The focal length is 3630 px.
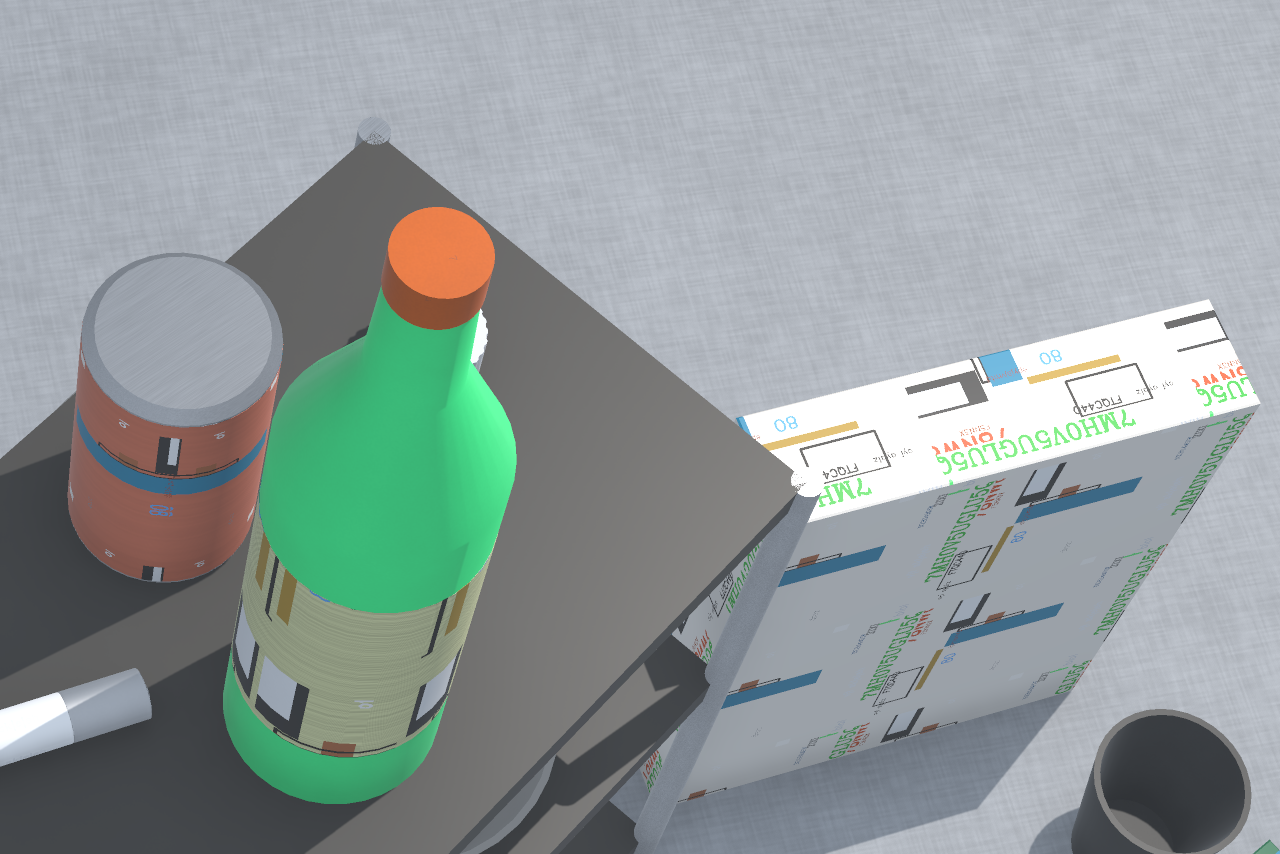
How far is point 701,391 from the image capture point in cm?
177.2

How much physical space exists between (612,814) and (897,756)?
0.479 ft

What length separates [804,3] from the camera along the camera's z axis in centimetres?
189.8

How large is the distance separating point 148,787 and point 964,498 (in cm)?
38.2

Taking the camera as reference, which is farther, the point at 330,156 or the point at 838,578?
the point at 330,156

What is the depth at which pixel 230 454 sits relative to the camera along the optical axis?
120.7 centimetres

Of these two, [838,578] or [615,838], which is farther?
[615,838]

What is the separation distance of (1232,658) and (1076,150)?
293 millimetres

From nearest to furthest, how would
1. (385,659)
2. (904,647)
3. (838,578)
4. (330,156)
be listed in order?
(385,659), (838,578), (904,647), (330,156)

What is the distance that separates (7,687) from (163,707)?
54 mm

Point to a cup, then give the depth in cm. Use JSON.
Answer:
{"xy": [1163, 789], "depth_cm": 168.6}

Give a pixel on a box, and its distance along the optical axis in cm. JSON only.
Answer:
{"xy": [966, 537], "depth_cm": 149.8}

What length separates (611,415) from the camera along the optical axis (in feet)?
4.413

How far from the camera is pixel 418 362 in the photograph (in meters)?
1.034

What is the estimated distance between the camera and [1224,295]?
1855 mm

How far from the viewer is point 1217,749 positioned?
1.647m

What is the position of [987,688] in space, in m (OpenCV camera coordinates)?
(0.161, 0.121, 1.678)

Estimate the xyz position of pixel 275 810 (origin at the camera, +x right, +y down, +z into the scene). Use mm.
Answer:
(-125, 132, 1245)

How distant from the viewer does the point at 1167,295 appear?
184.8cm
